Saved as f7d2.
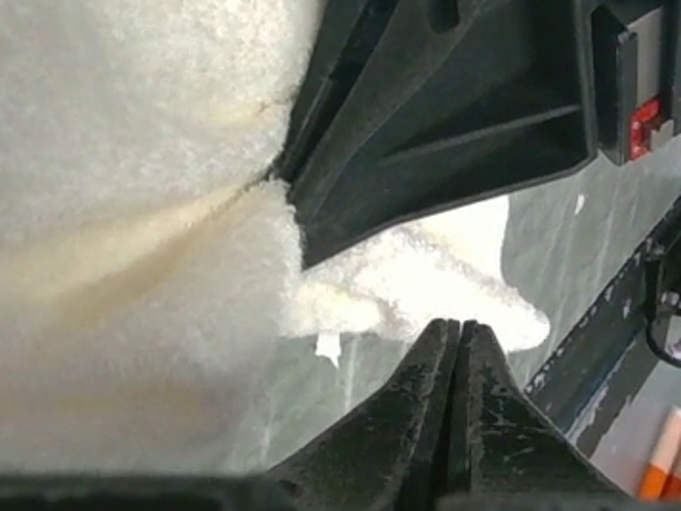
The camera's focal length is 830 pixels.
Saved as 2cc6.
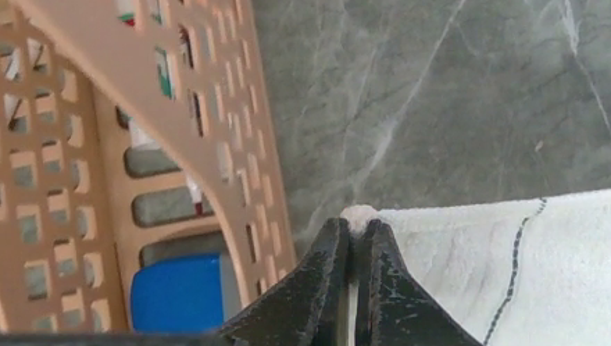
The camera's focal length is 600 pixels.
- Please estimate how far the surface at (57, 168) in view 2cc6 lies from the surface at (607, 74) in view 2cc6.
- 0.252 m.
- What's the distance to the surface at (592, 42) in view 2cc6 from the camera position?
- 0.271 m.
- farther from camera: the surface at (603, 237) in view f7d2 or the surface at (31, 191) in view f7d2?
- The surface at (603, 237) in view f7d2.
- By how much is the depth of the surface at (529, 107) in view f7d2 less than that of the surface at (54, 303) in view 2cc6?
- 0.067 m.
